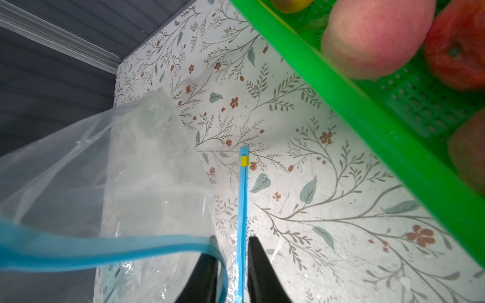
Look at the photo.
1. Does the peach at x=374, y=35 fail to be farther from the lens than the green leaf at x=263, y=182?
Yes
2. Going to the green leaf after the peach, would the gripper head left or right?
Left
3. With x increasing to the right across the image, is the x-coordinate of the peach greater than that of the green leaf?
Yes
